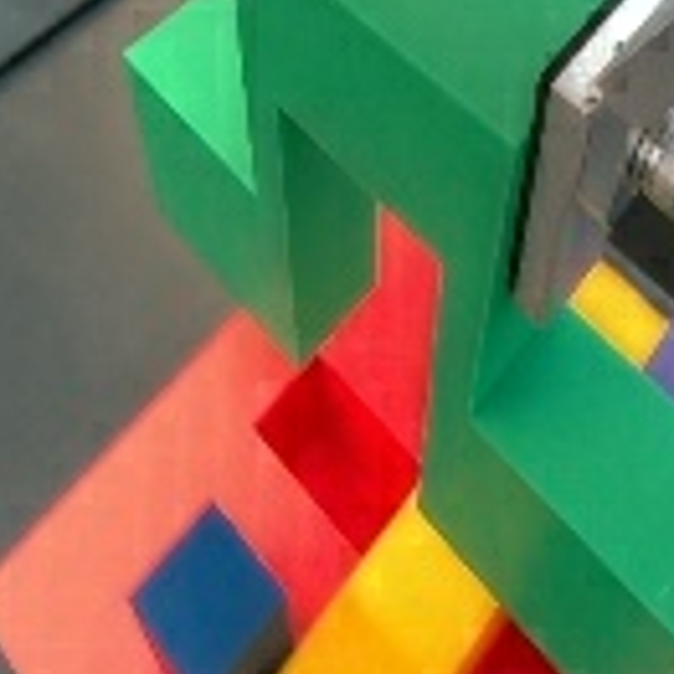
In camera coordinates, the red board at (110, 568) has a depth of 275 mm.
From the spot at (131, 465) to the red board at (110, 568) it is 29 mm.
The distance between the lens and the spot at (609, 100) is 102 mm.
